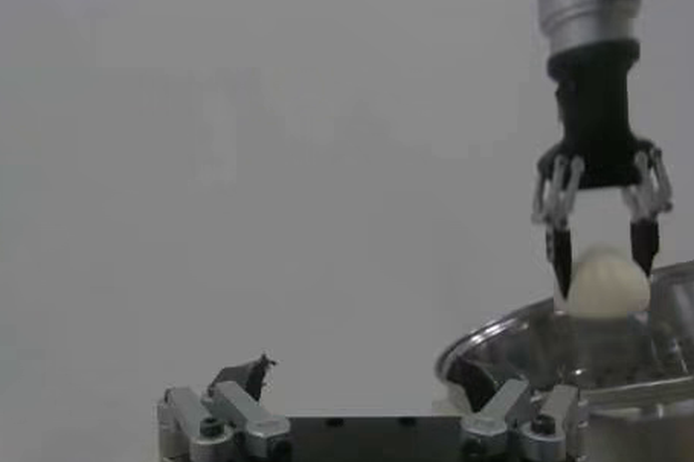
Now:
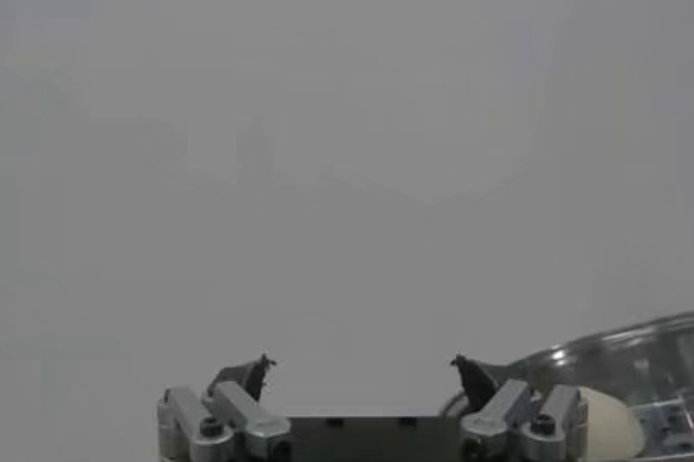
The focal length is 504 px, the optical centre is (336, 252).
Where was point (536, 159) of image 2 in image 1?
[541, 114]
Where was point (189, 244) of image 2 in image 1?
[194, 199]
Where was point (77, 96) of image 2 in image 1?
[77, 49]
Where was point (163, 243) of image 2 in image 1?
[168, 198]
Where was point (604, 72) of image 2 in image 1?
hidden
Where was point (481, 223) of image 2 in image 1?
[485, 178]
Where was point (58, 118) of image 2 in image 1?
[60, 71]
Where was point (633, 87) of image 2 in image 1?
[643, 40]
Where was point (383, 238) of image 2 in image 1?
[387, 194]
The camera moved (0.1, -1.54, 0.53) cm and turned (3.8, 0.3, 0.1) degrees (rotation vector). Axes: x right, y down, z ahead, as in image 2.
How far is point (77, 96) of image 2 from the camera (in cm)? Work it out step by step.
In image 1: (77, 49)
Lens distortion: small
With the camera's turn undone = (77, 49) rotated by (-3.8, -0.3, -0.1) degrees = (80, 87)
Shift in y = 87 − 96 = -9 px, too small to triangulate
Estimated depth ≈ 67.5 cm
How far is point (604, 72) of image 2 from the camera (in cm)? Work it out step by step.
In image 1: hidden, so can't triangulate
Estimated depth ≈ 68.4 cm
